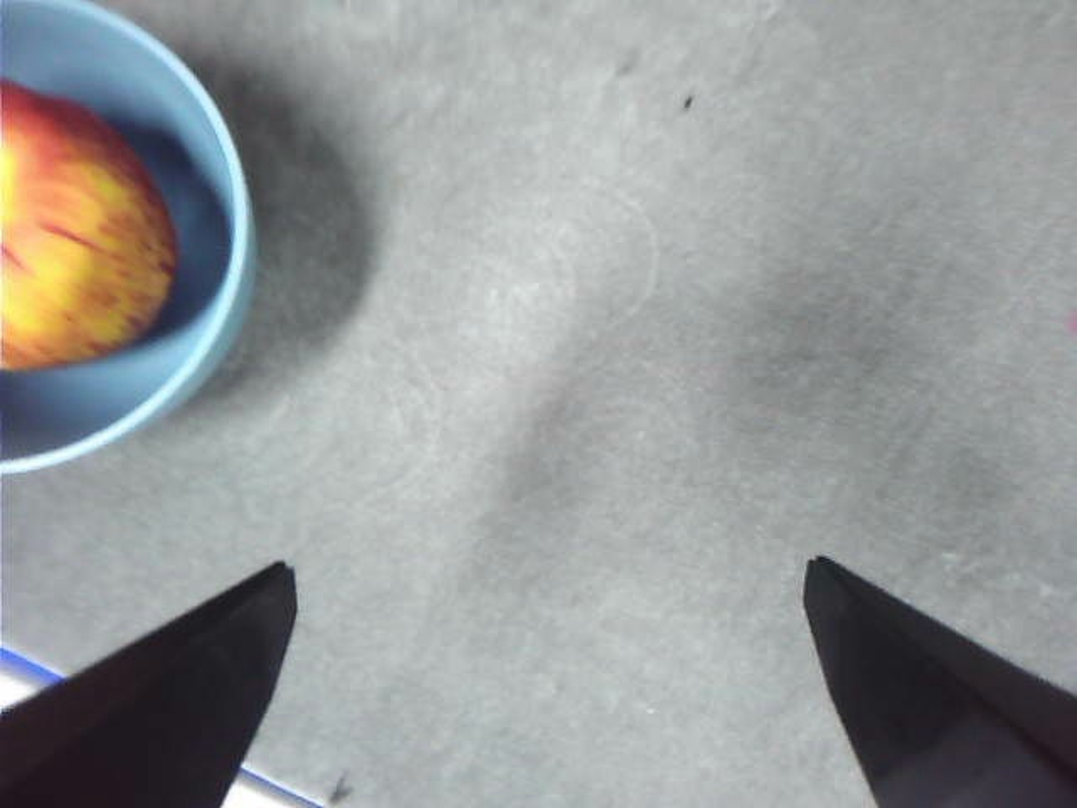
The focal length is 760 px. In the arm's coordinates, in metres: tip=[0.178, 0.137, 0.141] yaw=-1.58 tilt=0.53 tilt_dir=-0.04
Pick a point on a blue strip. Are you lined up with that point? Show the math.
Blue strip: at (12, 660)
Going straight down, the gripper lands at: (544, 554)
Gap right in the image ≈ -0.160 m
Gap up in the image ≈ -0.031 m
Image right, in the arm's axes = (cos(yaw), sin(yaw)) = (cos(-1.58), sin(-1.58)) = (-0.009, -1.000)
Image up, in the arm's axes = (-sin(yaw), cos(yaw)) = (1.000, -0.009)
Move = gap right × image right + gap up × image up = -0.160 × (-0.009, -1.000) + (-0.031) × (1.000, -0.009) = (-0.030, 0.160) m
Goal = tip + move = (0.178, 0.137) + (-0.030, 0.160) = (0.148, 0.297) m
Length of the move = √((-0.030)² + 0.160²) = 0.163 m
Lined up (within 0.02 m)? 0.163 ≥ 0.02, so no
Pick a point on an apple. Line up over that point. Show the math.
Apple: at (88, 234)
Going straight down, the gripper lands at: (544, 554)
Gap right in the image ≈ -0.113 m
Gap up in the image ≈ 0.079 m
Image right, in the arm's axes = (cos(yaw), sin(yaw)) = (cos(-1.58), sin(-1.58)) = (-0.009, -1.000)
Image up, in the arm's axes = (-sin(yaw), cos(yaw)) = (1.000, -0.009)
Move = gap right × image right + gap up × image up = -0.113 × (-0.009, -1.000) + 0.079 × (1.000, -0.009) = (0.080, 0.112) m
Goal = tip + move = (0.178, 0.137) + (0.080, 0.112) = (0.258, 0.249) m
Length of the move = √(0.080² + 0.112²) = 0.138 m
Lined up already (within 0.02 m)? 0.138 ≥ 0.02, so no
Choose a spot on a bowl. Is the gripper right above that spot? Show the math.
Bowl: at (69, 49)
Going straight down, the gripper lands at: (544, 554)
Gap right in the image ≈ -0.132 m
Gap up in the image ≈ 0.138 m
Image right, in the arm's axes = (cos(yaw), sin(yaw)) = (cos(-1.58), sin(-1.58)) = (-0.009, -1.000)
Image up, in the arm's axes = (-sin(yaw), cos(yaw)) = (1.000, -0.009)
Move = gap right × image right + gap up × image up = -0.132 × (-0.009, -1.000) + 0.138 × (1.000, -0.009) = (0.139, 0.131) m
Goal = tip + move = (0.178, 0.137) + (0.139, 0.131) = (0.317, 0.268) m
Length of the move = √(0.139² + 0.131²) = 0.191 m
Lined up (within 0.02 m)? 0.191 ≥ 0.02, so no
